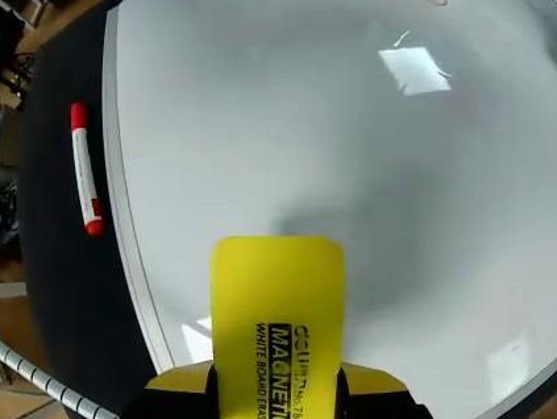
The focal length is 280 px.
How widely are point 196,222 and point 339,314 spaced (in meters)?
0.127

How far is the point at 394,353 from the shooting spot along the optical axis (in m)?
0.159

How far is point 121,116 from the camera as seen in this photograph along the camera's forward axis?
208mm

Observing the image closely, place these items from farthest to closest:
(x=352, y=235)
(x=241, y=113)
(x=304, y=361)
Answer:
(x=241, y=113) → (x=352, y=235) → (x=304, y=361)

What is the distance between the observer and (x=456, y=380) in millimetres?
150

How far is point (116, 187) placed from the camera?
0.642ft

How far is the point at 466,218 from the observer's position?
172 mm

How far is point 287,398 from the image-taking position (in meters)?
0.078

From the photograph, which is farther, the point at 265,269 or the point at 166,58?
the point at 166,58

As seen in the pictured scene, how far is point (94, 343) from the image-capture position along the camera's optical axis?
0.177 m

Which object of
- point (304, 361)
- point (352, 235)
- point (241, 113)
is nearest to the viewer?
point (304, 361)

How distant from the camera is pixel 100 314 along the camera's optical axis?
18.1 centimetres

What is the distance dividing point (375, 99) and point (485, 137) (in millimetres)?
102

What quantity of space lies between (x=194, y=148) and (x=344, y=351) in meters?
0.177

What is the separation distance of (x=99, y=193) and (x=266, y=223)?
146mm

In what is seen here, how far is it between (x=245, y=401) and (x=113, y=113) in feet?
0.805

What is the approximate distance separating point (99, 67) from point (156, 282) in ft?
0.790

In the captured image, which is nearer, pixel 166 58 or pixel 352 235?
pixel 352 235

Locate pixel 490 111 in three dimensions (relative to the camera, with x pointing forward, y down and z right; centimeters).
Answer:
(18.6, -9.6, 18.9)

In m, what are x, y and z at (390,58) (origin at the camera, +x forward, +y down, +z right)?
(0.200, -0.132, 0.094)

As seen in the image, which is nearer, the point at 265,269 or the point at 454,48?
the point at 265,269

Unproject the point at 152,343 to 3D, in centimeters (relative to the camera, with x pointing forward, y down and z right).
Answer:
(17.1, 9.5, -9.4)

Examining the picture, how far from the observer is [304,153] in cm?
18.8
